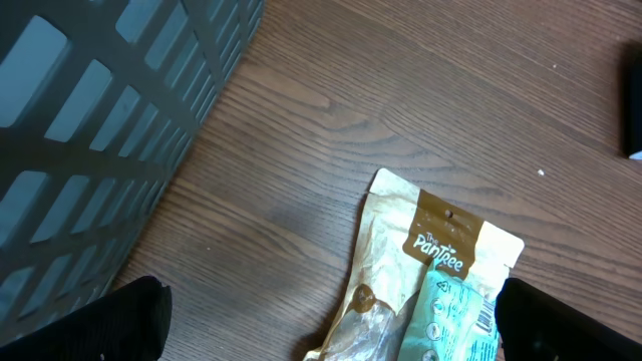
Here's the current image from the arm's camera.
the brown snack bag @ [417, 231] camera range: 281 millimetres
end effector lateral offset to the brown snack bag: Right by 82 millimetres
